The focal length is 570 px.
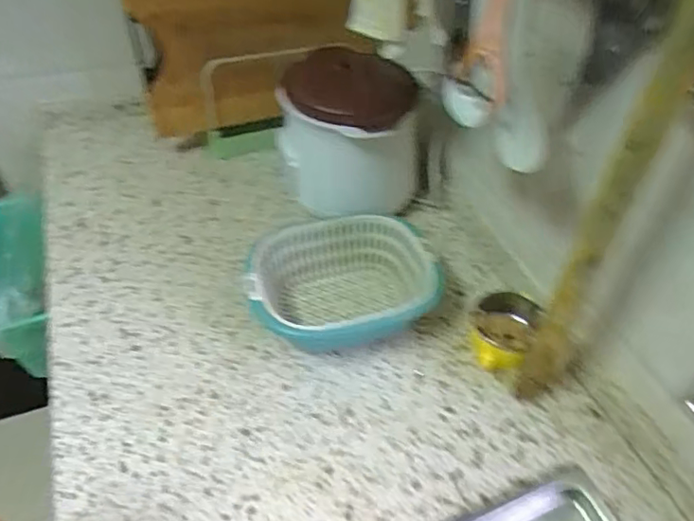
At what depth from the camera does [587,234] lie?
506 mm

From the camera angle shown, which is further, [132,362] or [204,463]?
[132,362]

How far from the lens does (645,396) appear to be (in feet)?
1.96

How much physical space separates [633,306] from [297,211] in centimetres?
51.1

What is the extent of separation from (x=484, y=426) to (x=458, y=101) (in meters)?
0.37

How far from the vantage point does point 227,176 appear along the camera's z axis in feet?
3.24

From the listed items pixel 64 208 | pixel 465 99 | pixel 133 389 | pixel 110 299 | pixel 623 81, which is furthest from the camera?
pixel 64 208

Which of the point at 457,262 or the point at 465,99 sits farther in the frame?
the point at 457,262

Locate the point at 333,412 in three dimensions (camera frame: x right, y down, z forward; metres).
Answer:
(-0.014, 0.176, 0.668)

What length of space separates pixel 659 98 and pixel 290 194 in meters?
0.62

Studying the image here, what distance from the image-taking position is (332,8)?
85.7 centimetres

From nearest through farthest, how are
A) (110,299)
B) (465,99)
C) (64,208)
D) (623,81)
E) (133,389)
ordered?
(623,81), (465,99), (133,389), (110,299), (64,208)

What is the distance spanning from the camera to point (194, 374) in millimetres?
707

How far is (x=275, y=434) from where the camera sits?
649mm

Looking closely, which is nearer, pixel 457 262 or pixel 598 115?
pixel 598 115

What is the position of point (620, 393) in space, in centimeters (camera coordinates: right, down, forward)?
(31.6, 15.4, 62.5)

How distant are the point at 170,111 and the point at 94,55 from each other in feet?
0.47

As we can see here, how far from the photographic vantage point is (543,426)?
0.65 metres

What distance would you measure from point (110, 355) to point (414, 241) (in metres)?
0.40

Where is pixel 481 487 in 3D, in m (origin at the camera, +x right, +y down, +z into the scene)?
(0.145, 0.243, 0.600)

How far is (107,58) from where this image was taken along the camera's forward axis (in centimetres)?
97.6

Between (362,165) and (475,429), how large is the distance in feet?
1.28

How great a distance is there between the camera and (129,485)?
2.005 ft
